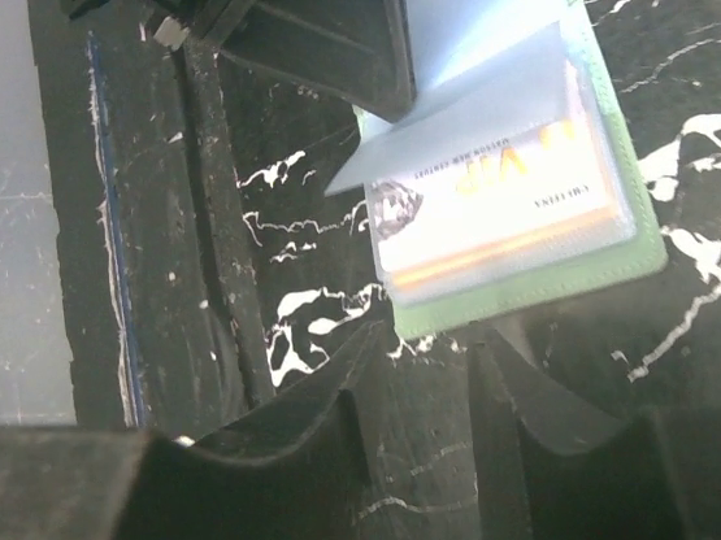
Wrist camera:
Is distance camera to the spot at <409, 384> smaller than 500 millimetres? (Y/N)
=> Y
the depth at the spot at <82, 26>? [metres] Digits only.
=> 0.382
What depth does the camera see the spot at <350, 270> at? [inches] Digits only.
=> 9.8
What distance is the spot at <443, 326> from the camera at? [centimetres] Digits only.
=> 21.3
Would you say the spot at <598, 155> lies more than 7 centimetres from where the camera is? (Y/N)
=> Y
